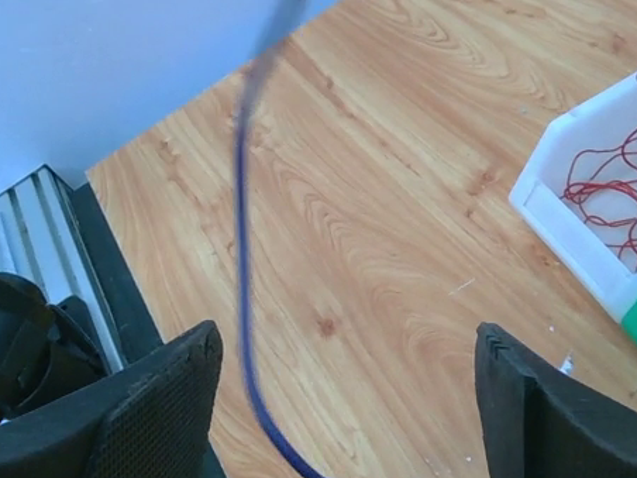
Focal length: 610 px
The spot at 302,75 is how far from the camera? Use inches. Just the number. 25.2
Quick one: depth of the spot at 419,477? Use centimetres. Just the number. 37.1
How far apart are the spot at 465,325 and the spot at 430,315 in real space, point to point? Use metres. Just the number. 0.027
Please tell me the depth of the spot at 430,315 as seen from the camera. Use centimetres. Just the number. 43.1
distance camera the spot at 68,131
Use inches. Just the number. 27.3
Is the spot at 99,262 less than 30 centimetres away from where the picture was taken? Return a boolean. False
